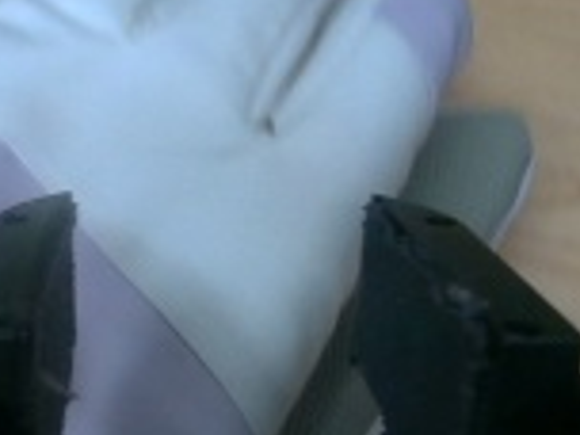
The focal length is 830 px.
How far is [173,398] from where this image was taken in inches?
3.93

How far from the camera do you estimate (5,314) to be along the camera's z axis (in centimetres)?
7.1

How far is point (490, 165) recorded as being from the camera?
183 millimetres

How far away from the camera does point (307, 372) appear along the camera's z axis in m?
0.107

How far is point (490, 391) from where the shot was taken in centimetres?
7.6

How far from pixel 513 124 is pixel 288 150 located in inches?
3.26

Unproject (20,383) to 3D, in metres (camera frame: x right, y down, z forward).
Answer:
(-0.023, 0.014, 0.069)

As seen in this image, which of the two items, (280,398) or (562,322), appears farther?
(280,398)

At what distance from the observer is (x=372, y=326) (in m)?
0.099

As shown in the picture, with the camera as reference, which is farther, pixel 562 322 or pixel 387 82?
pixel 387 82

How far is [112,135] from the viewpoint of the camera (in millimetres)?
125

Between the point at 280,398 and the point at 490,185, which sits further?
the point at 490,185

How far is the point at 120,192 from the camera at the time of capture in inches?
4.76

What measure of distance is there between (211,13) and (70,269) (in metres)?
0.064

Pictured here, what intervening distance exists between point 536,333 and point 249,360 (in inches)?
1.86

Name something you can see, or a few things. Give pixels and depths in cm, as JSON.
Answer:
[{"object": "glove", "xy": [169, 59], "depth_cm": 13.3}]

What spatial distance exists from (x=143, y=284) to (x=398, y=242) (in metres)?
0.032

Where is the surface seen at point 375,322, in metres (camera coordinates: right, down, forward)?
(0.009, 0.012, 0.097)
